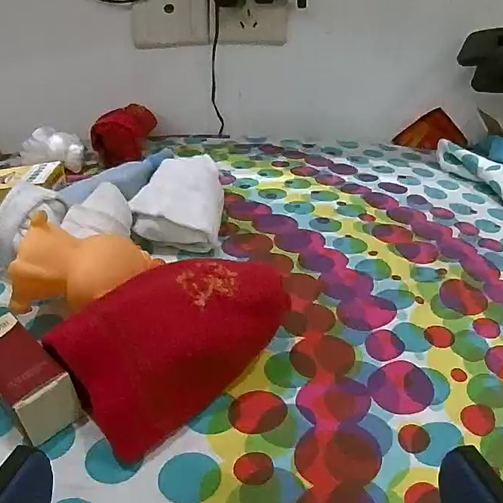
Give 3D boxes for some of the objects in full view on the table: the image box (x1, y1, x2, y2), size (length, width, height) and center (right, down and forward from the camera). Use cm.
1. red cloth: [43, 259, 288, 463]; [9.1, 5.2, 4.7]; [-3.4, 4.1, 19.1] cm

